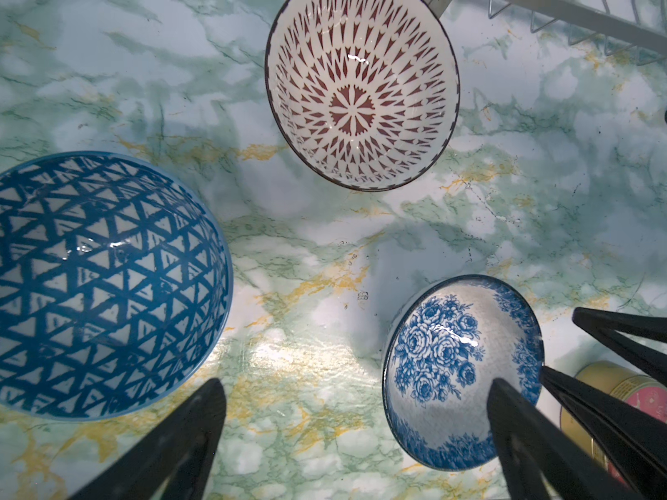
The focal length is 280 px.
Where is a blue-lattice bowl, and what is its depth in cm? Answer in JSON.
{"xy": [86, 263], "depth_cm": 16.4}
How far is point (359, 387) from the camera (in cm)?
22.4
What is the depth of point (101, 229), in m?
0.165
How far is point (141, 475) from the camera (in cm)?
6.1
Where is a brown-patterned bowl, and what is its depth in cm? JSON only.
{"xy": [364, 78], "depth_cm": 20.2}
